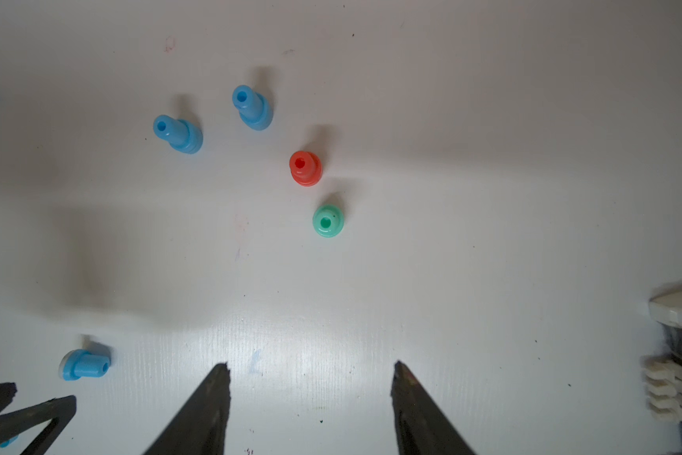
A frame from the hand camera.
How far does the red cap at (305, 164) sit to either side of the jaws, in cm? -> Left: 0.5 cm.
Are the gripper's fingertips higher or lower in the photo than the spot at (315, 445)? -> Higher.
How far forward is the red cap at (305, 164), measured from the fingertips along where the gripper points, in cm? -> 13.4 cm.
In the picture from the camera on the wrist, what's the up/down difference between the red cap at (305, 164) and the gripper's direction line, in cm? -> Up: 4.1 cm.
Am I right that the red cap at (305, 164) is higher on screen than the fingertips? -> Yes.
